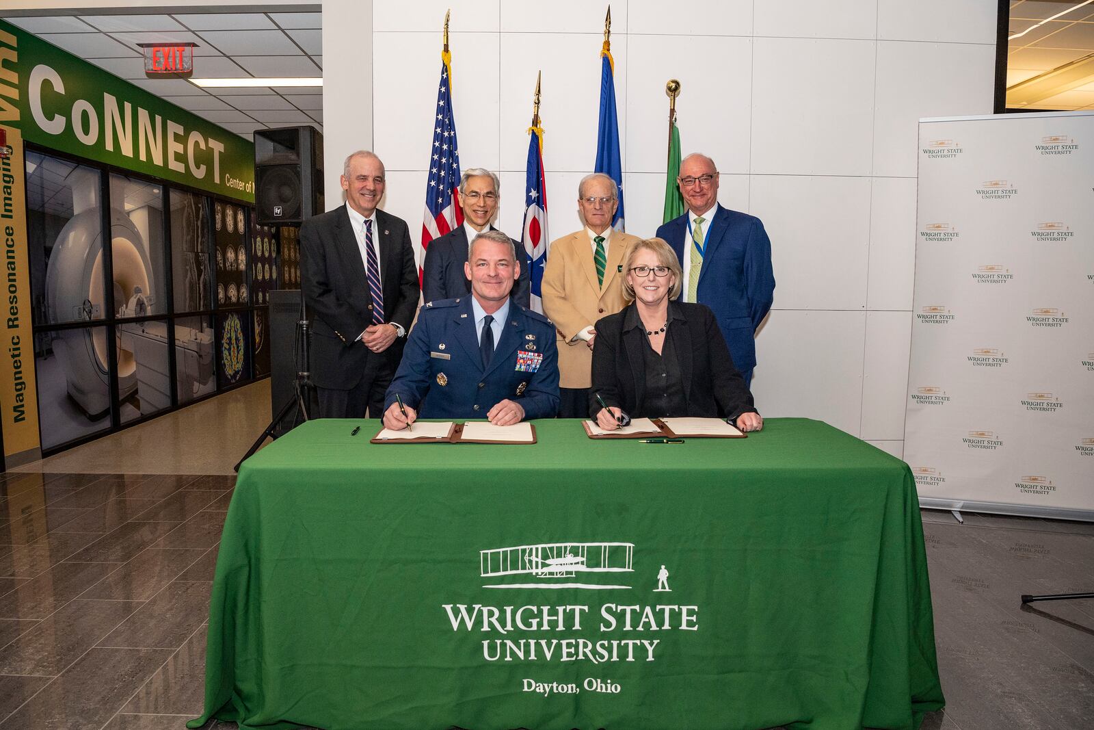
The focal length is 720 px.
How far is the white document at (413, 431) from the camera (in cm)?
205.9
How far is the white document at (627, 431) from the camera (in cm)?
211.7
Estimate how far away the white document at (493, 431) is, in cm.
207.0
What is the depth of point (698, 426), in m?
2.154
